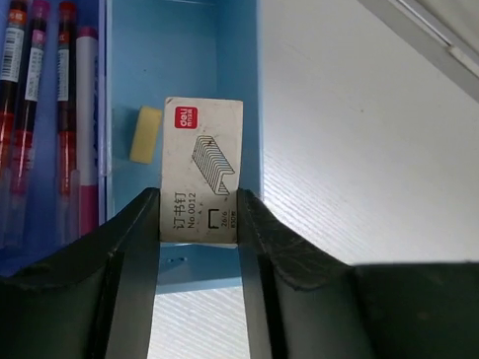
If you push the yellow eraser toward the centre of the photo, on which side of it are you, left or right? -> left
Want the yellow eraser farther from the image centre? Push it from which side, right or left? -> right
